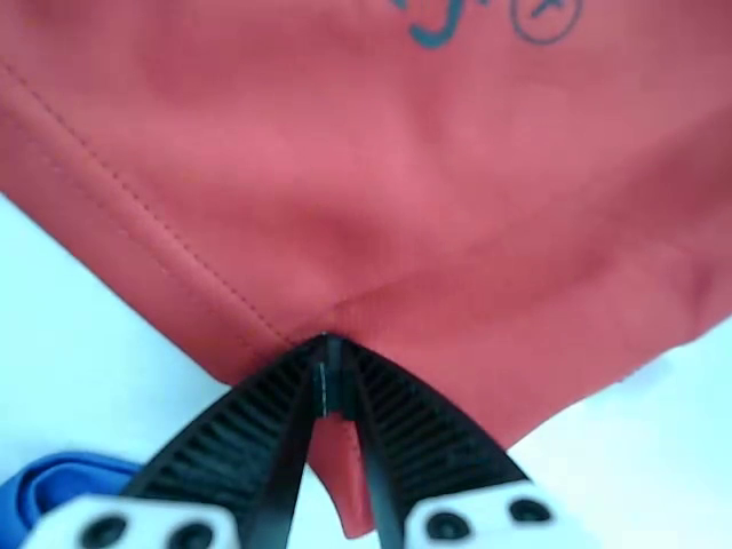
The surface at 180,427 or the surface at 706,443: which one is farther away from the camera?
The surface at 706,443
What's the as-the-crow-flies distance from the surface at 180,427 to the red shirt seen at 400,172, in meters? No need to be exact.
About 0.09 m
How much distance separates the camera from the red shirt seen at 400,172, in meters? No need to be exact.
About 0.12 m
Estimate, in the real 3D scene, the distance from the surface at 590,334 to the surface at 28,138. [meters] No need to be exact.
About 0.15 m
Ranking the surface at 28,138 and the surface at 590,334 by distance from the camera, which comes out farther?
The surface at 590,334
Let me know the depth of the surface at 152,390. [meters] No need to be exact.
About 0.13 m
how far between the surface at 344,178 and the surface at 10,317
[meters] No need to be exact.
About 0.09 m
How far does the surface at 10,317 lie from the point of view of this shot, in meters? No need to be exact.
About 0.12 m
